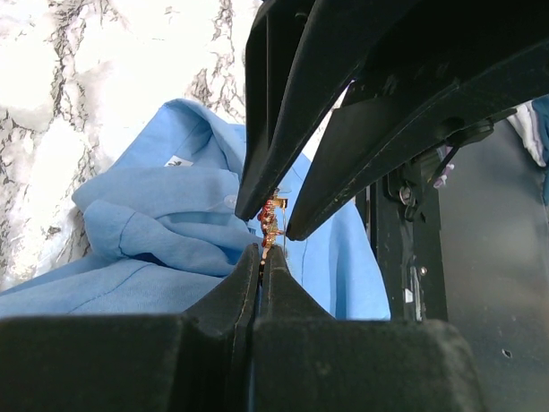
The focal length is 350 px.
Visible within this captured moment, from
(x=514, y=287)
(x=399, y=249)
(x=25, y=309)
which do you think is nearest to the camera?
(x=25, y=309)

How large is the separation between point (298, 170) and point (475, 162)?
0.417 m

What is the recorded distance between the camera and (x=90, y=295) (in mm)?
142

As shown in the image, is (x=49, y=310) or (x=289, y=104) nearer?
(x=289, y=104)

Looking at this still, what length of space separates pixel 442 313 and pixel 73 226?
41.4 centimetres

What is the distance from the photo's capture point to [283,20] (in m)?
0.125

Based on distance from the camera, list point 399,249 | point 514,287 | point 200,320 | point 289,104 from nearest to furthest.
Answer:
point 200,320, point 289,104, point 399,249, point 514,287

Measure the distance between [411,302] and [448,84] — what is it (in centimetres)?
36.4

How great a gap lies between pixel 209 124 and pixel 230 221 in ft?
0.407

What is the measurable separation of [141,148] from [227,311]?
231mm

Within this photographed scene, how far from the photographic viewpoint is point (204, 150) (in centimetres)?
30.2

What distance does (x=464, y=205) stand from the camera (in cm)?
54.5

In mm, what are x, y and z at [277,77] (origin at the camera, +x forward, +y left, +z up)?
(128, -1, 47)

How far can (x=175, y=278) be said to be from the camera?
0.517ft

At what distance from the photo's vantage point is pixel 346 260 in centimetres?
34.5

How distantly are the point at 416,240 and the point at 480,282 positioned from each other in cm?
14.7

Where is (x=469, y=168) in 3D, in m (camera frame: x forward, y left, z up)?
(0.595, -0.336, 0.064)

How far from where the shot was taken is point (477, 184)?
59.3 centimetres

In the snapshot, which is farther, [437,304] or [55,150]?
[437,304]

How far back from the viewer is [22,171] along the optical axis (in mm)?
237

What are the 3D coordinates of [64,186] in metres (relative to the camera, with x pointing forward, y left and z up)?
(0.248, 0.148, 0.014)

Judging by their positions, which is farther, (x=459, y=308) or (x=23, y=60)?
(x=459, y=308)

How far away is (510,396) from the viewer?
45.6cm
